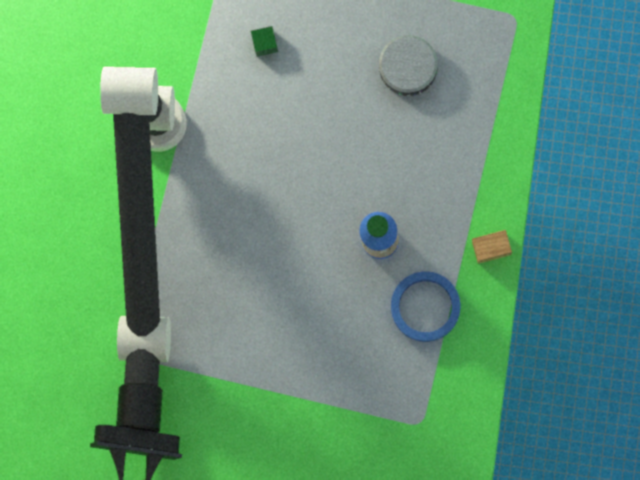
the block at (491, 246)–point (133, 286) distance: 0.52 m
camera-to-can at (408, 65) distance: 3.22 m
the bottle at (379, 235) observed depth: 3.07 m
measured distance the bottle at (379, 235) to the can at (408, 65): 0.29 m
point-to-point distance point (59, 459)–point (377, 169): 0.62 m
